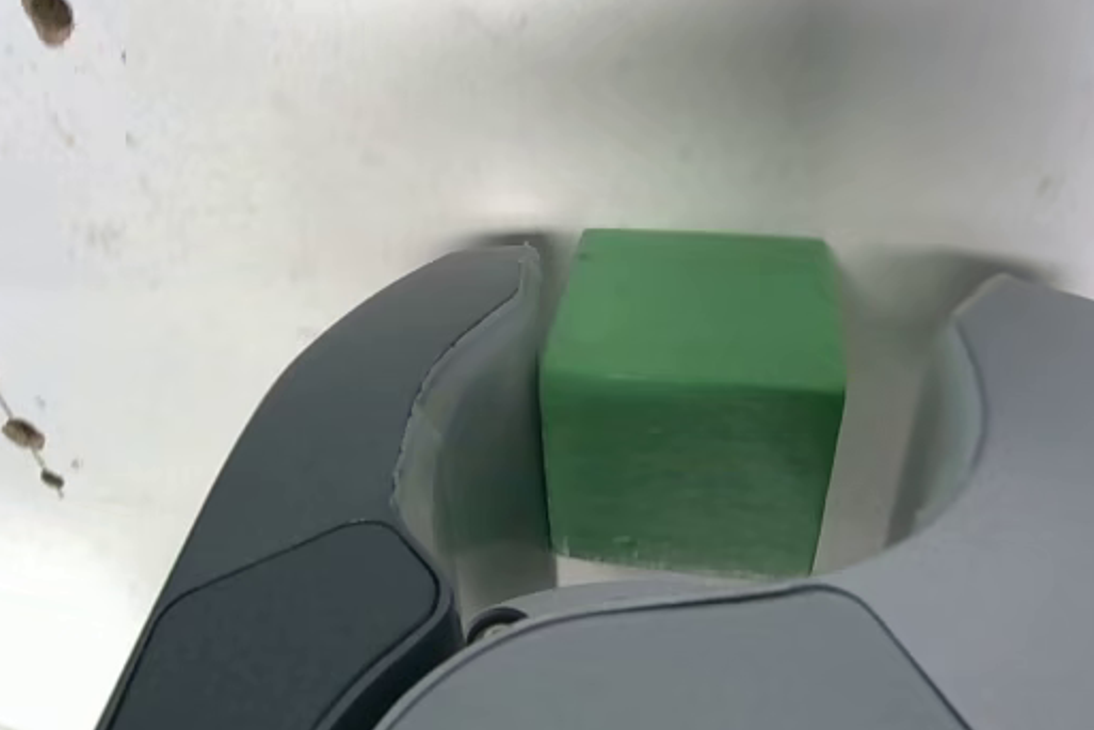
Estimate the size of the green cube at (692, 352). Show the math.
True size ≈ 5.3 cm
Edge pixels: (683, 569), (698, 236)
Size in the image = sqrt((698 - 683)^2 + (569 - 236)^2) = 333 px
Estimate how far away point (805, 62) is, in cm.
12.0
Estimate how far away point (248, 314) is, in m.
0.17
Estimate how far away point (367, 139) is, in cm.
14.3
